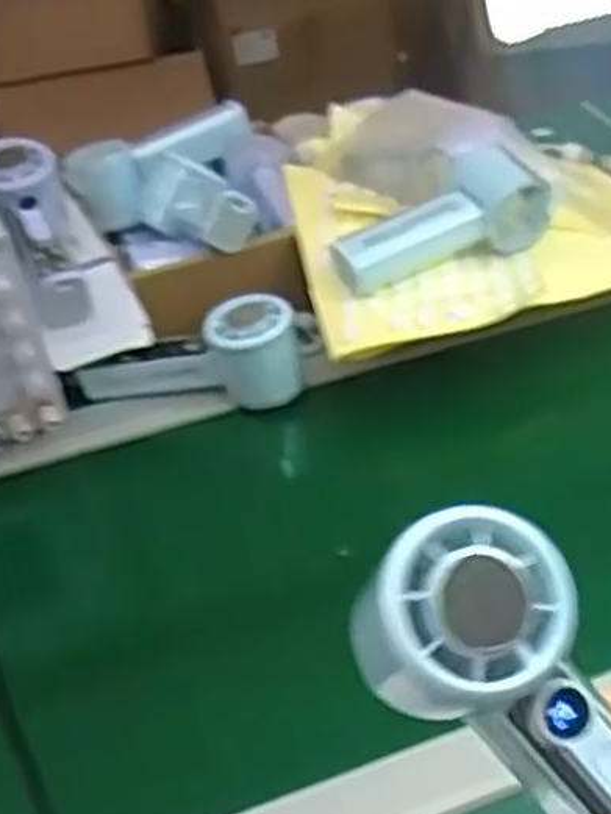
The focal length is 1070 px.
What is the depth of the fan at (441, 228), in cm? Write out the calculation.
Endpoints: (331, 245), (550, 183)
True size ≈ 15.8 cm
Size in the image = √((550 − 331)² + (245 − 183)²) = 228 px
Distance from the camera = focal length × true size ÷ size in the image = 1070 × 15.8 ÷ 228 = 74.1 cm
